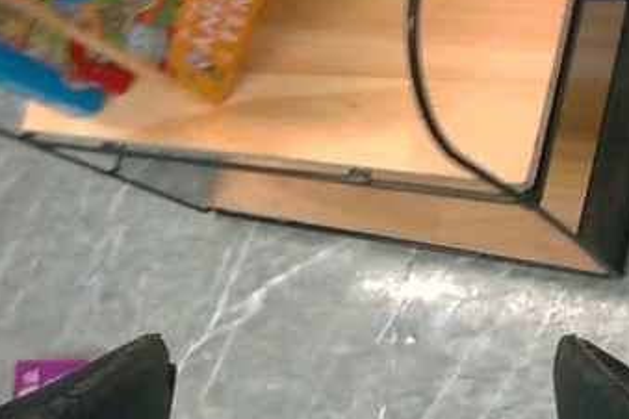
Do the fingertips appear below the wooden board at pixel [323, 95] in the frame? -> Yes.
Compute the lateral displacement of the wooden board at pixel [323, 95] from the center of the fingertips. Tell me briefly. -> From here, 2.1 cm left.
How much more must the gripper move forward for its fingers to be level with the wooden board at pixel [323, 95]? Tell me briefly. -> Around 15.9 cm to go.
